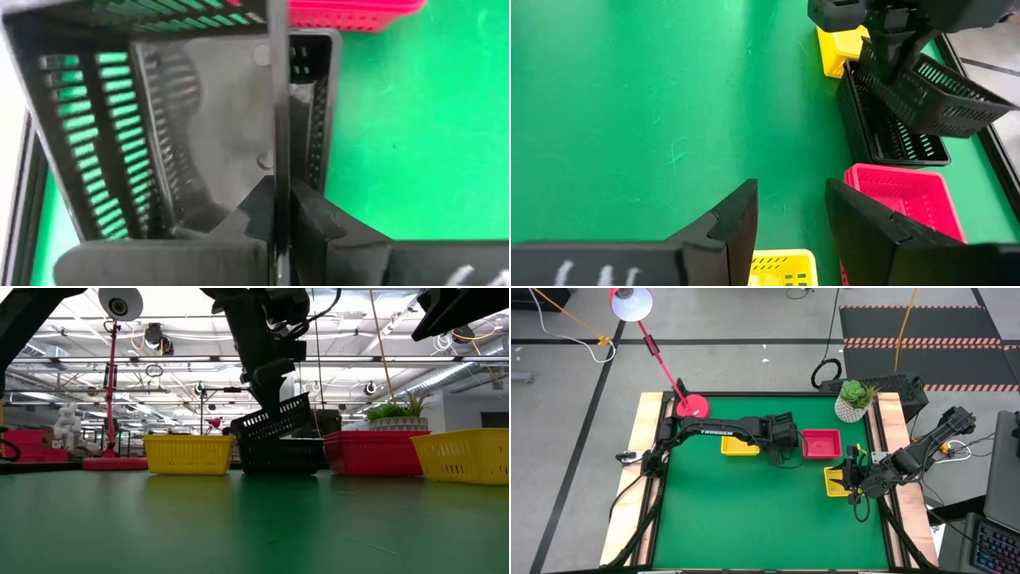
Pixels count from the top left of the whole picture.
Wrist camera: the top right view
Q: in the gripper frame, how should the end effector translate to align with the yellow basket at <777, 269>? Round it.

0 centimeters left, 14 centimeters down

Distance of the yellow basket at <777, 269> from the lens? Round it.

24 centimeters

